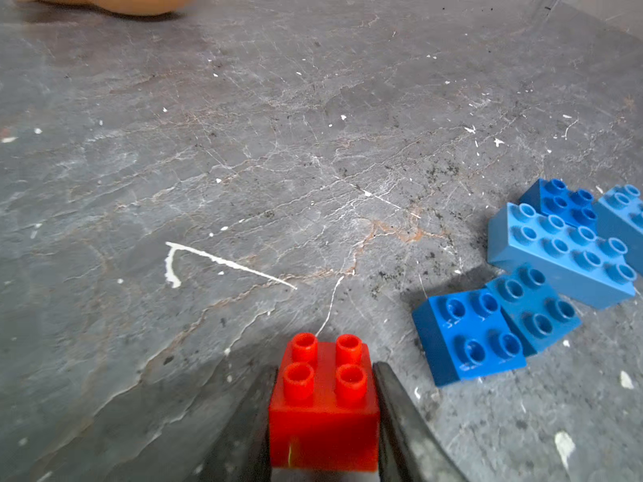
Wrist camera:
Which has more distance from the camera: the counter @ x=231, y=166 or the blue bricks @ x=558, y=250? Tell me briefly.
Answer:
The counter is further.
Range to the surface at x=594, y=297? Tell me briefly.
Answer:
Looks like 0.14m.
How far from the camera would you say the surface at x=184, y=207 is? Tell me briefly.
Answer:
The camera is 0.15m from the surface at x=184, y=207.
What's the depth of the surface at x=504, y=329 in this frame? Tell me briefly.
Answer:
About 0.11m from the camera.
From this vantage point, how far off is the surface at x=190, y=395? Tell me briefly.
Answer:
The surface at x=190, y=395 sits about 0.10m away.
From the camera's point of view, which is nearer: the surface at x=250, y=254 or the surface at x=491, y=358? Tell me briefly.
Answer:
It looks like the surface at x=491, y=358 is nearer.
